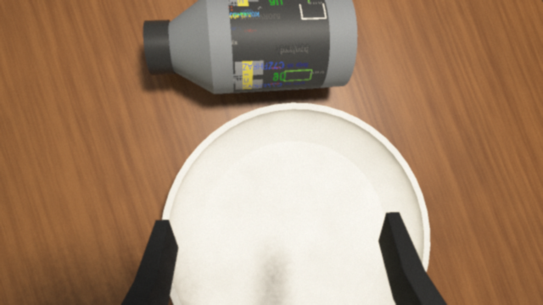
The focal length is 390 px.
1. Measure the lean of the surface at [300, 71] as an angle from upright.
35 deg
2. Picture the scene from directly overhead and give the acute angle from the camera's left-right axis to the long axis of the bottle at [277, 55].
5 deg
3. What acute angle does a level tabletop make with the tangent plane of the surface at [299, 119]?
42 deg
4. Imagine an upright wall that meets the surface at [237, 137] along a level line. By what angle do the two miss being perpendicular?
37 deg
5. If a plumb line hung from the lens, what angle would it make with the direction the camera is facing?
8 deg
